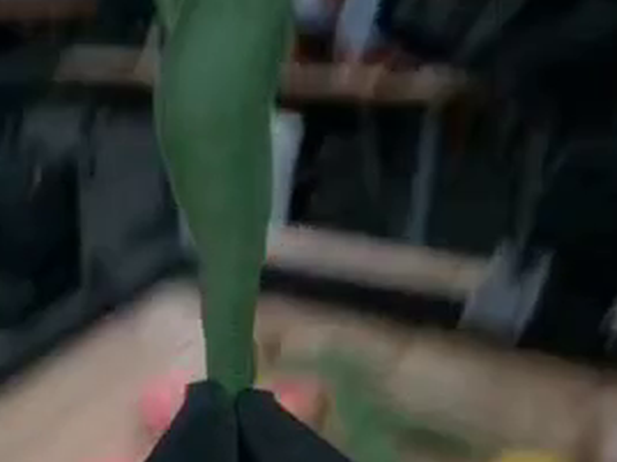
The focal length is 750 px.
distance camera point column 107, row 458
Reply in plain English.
Point column 107, row 458 has a depth from the camera of 46.3 centimetres.
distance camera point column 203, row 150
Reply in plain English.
Point column 203, row 150 has a depth from the camera of 10.9 centimetres.
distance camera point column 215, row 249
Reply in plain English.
Point column 215, row 249 has a depth from the camera of 11.0 centimetres.
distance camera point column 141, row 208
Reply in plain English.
Point column 141, row 208 has a depth from the camera of 367.0 centimetres.
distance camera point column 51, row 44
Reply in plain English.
Point column 51, row 44 has a depth from the camera of 387.0 centimetres.
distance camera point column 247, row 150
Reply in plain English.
Point column 247, row 150 has a depth from the camera of 11.0 centimetres.
